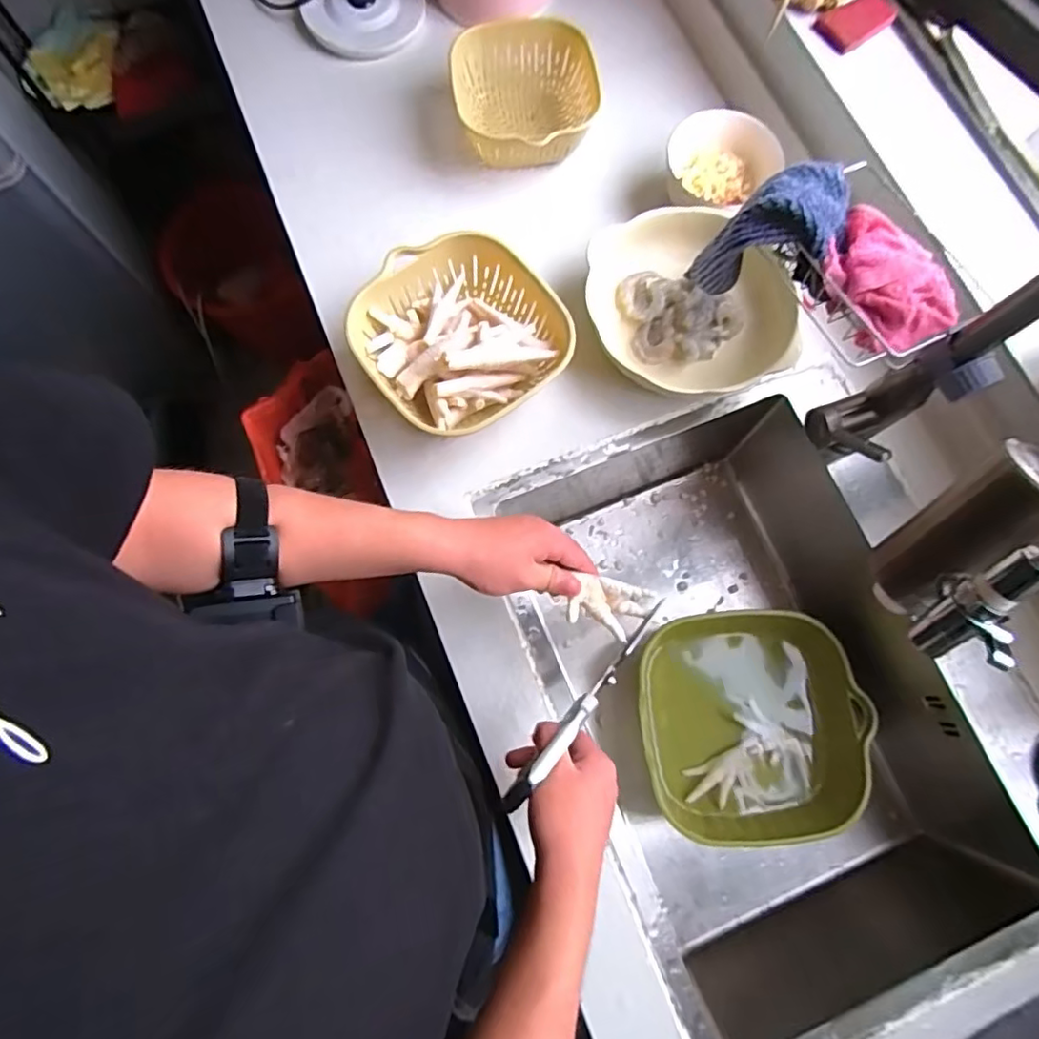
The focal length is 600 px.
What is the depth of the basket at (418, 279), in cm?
62.9
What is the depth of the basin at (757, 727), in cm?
70.2
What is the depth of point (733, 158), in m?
0.655
